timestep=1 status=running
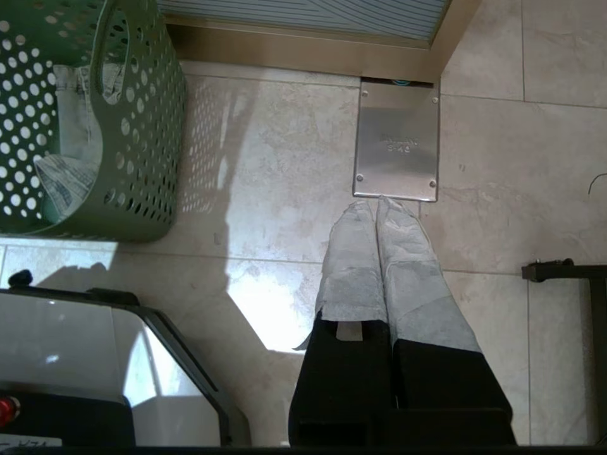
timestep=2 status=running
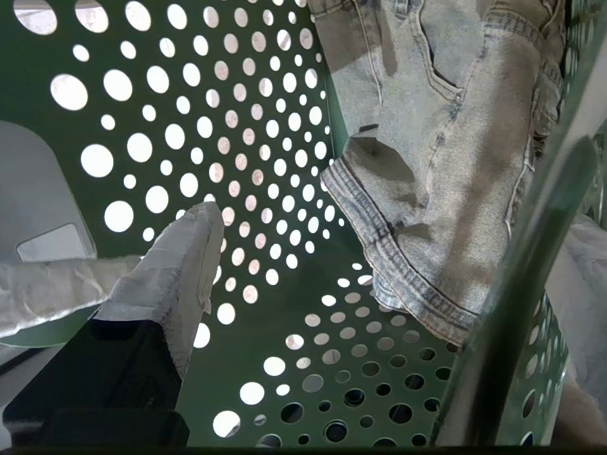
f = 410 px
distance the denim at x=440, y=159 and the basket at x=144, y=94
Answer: 0.202 metres
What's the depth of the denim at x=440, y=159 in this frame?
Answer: 0.295 metres
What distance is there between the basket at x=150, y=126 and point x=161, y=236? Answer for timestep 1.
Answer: 0.206 metres
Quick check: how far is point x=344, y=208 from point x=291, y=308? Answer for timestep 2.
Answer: 0.104 metres
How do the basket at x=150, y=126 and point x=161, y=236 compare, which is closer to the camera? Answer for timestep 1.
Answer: the basket at x=150, y=126
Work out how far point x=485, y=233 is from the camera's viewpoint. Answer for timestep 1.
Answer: 0.709 metres
